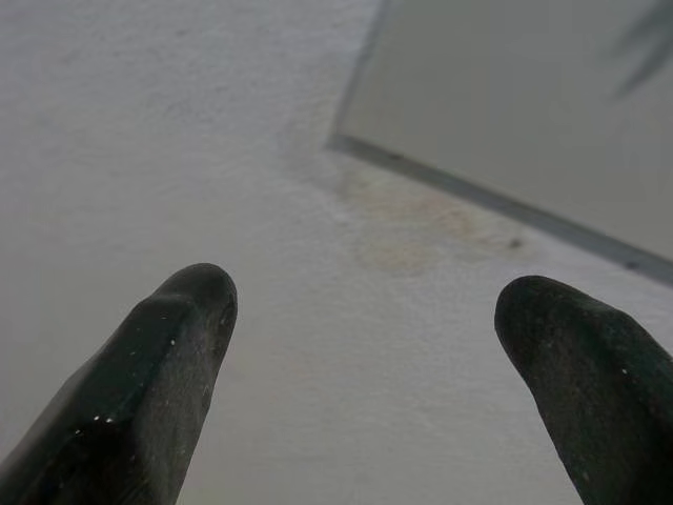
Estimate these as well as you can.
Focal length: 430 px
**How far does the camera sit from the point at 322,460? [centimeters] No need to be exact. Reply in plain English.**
Close to 29 centimetres.

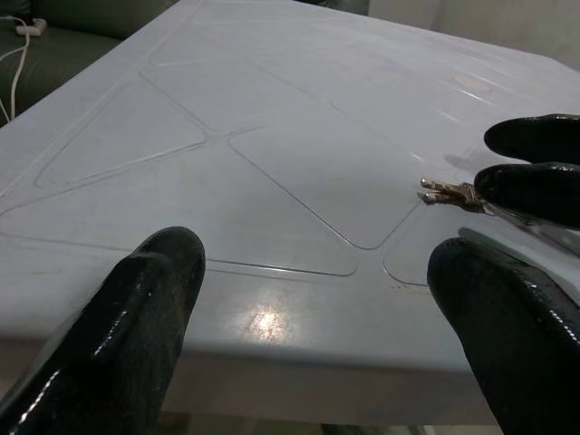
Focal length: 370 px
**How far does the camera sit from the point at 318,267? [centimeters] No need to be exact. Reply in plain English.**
Close to 14 centimetres.

